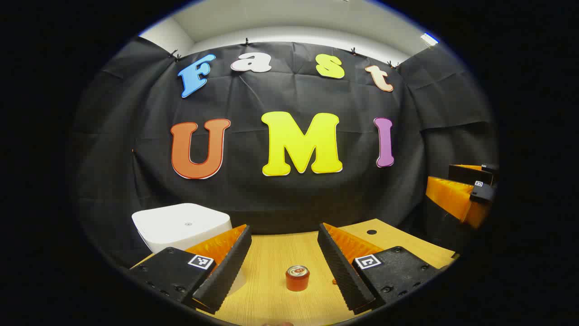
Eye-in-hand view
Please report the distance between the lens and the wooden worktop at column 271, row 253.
46.9 cm
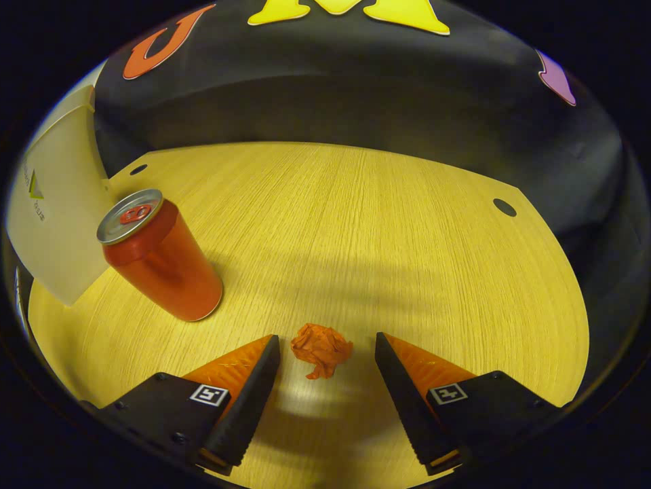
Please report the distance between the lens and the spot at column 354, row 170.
34.8 cm
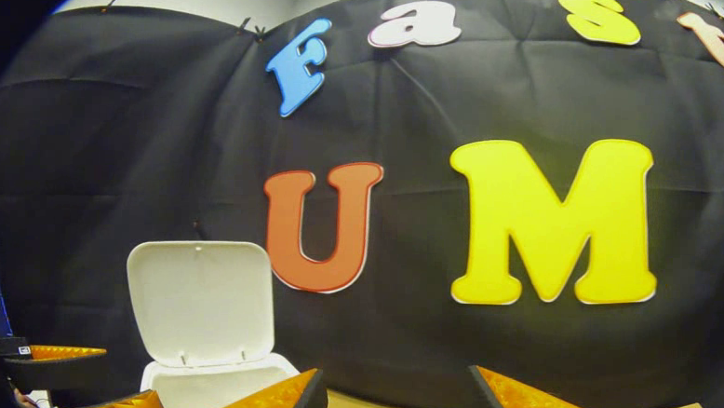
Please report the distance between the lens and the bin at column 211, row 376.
31.6 cm
